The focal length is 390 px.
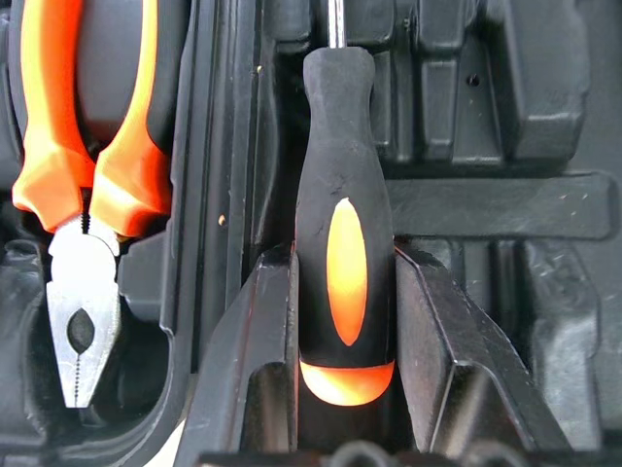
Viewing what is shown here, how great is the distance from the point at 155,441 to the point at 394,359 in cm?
6.0

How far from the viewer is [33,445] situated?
100mm

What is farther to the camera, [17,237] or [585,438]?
[17,237]

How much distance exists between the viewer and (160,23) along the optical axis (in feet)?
0.343

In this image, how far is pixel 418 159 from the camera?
0.107 meters

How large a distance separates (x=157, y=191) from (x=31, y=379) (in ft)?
0.203

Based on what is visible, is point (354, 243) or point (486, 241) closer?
point (354, 243)

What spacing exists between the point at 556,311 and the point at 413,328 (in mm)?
43

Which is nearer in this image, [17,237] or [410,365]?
[410,365]

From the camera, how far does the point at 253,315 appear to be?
0.213 feet

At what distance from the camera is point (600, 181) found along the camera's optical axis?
0.361ft

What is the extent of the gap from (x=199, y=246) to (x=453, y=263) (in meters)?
0.066

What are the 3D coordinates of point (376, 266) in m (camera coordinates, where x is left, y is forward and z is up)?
(-0.014, 0.080, -0.006)

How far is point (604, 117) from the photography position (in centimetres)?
11.1

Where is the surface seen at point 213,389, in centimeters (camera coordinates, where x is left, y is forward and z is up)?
(1.4, 5.5, -2.2)

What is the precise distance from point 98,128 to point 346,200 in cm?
8.5

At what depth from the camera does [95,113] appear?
117 millimetres

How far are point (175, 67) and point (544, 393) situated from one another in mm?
124

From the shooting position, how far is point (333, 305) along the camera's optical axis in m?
0.079

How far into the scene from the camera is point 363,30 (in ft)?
0.341

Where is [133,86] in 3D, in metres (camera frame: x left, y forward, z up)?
(0.052, 0.114, 0.045)
